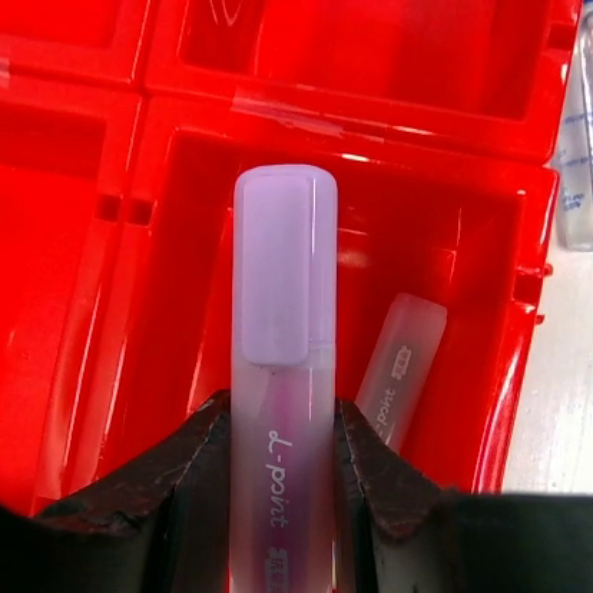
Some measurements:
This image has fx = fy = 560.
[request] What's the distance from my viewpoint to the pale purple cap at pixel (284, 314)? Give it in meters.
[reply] ~0.121 meters
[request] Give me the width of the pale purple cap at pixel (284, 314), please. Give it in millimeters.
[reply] ~22 millimeters
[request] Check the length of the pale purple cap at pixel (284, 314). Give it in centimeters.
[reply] ~4.3 centimeters
